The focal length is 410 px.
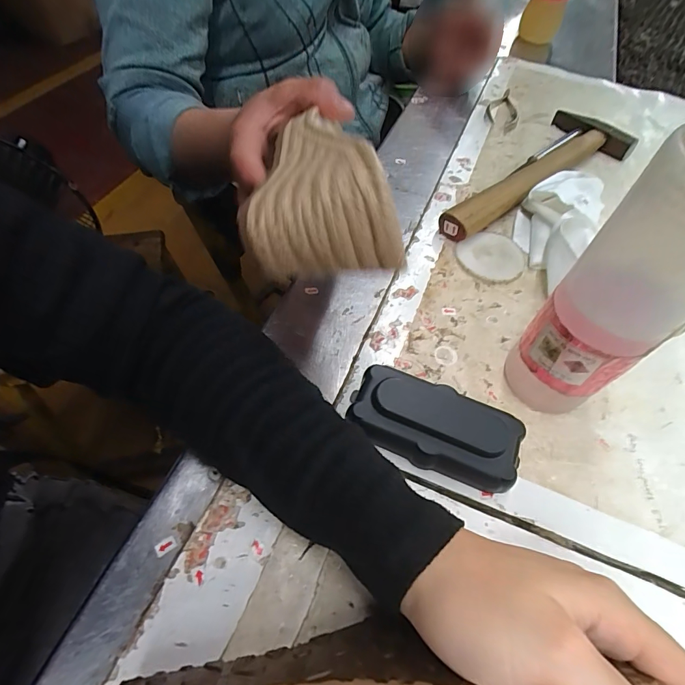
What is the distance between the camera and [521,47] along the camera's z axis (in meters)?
0.69

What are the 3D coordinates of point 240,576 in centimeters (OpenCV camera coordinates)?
(-5.4, 12.4, 21.7)

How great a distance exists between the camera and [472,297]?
1.091 ft

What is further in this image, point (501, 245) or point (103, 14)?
point (103, 14)

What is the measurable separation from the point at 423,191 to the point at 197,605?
1.332ft

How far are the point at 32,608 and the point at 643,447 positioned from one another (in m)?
0.44

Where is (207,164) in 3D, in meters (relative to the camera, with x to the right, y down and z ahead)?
(-0.120, -0.158, 0.362)

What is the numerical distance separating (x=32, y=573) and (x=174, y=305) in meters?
0.25

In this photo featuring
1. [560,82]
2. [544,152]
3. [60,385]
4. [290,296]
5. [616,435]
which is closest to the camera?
[616,435]

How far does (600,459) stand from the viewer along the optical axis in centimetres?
26.5

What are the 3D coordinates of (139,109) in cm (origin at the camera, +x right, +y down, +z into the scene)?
(-19.9, -22.9, 40.1)

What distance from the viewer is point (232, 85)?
550 millimetres

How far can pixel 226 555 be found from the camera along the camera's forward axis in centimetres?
22.1

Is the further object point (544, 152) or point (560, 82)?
point (560, 82)

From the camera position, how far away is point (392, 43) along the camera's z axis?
641mm

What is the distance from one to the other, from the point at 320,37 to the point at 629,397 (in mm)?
576

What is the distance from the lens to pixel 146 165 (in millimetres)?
423

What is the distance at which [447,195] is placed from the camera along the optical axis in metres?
0.40

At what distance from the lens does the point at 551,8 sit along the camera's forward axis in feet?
2.15

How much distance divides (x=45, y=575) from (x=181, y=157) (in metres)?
0.37

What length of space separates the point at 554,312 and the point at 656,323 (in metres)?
0.05

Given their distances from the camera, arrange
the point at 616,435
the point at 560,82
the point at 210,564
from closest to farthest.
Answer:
the point at 210,564 → the point at 616,435 → the point at 560,82

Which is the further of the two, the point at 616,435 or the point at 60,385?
the point at 60,385
